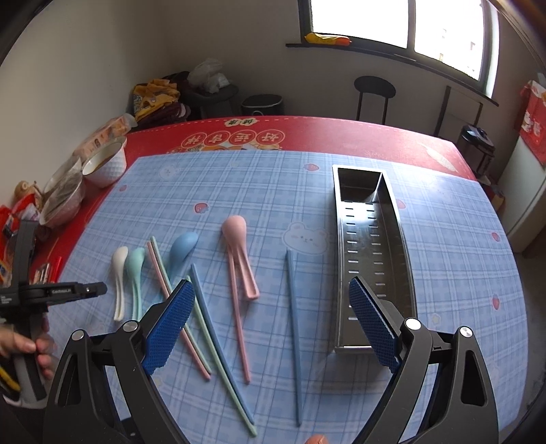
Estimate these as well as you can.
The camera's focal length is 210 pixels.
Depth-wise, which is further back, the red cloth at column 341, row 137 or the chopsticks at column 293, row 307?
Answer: The red cloth.
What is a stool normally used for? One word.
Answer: Sitting
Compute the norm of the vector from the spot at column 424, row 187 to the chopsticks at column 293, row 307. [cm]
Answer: About 35.9cm.
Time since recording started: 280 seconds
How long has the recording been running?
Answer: The recording has been running for 280 seconds.
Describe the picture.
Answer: A table with a blue checked and red covering holds spoons, chopsticks and a metal tray, with black gripper fingers in the foreground and stools by the window behind.
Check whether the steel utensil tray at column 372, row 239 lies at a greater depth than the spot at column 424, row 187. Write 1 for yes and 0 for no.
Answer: 0
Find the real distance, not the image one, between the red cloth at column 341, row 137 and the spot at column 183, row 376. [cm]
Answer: About 56.8cm.
